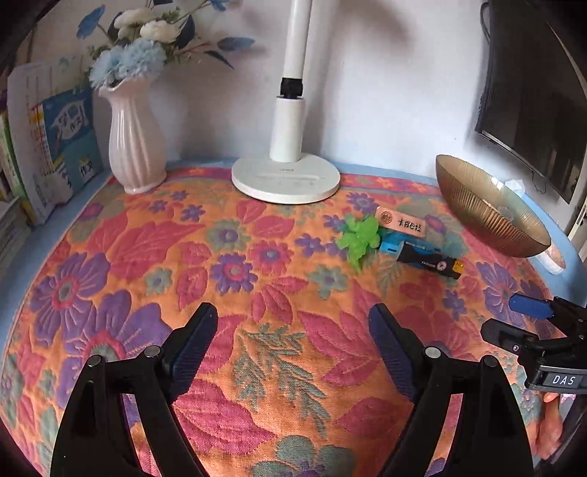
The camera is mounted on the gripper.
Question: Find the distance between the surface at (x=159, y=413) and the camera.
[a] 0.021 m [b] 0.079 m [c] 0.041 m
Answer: c

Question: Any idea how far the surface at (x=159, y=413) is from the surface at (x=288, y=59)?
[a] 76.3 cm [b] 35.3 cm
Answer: b

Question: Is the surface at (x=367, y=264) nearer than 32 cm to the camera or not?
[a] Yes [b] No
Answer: a

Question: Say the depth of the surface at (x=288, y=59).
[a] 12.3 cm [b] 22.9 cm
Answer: b

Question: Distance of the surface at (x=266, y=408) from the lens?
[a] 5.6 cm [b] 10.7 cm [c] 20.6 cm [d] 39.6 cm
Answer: b

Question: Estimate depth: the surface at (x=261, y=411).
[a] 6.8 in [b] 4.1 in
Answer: b

